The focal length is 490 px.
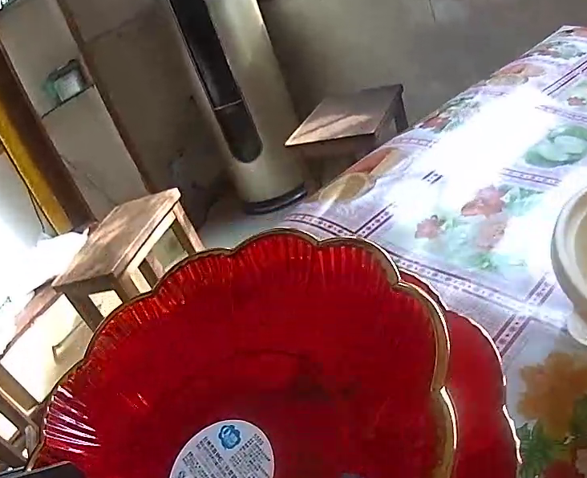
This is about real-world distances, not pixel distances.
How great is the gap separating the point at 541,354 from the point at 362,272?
0.10 m

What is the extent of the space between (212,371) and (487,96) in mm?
384

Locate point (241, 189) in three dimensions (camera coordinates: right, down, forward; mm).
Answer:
(-222, -216, 2102)

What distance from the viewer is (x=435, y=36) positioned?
1.52m

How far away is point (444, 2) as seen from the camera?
4.644 ft

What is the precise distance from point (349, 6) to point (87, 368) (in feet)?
5.85

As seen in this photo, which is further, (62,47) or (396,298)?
(62,47)

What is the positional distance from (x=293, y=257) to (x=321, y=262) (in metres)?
0.01

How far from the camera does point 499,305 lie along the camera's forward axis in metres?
0.23

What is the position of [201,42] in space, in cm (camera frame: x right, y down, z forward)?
(-36.5, -74.9, 175.1)

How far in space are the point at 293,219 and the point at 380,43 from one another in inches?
60.73

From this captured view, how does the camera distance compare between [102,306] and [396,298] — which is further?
[102,306]

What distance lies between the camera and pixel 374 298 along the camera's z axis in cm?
15.2

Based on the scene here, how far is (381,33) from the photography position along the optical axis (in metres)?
1.67

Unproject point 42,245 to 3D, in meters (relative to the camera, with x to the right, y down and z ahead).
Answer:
(-0.997, -0.031, 1.791)

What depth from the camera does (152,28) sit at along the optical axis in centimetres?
192.4

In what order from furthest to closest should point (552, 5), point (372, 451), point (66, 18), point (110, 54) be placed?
point (110, 54) → point (66, 18) → point (552, 5) → point (372, 451)

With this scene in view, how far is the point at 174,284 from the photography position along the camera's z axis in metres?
0.19

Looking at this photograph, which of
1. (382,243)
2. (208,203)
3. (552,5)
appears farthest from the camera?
(208,203)

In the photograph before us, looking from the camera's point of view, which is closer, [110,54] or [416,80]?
[416,80]

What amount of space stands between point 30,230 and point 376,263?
200.2 centimetres

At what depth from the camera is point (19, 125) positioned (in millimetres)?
1654

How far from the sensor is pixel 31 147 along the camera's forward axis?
170.5 cm
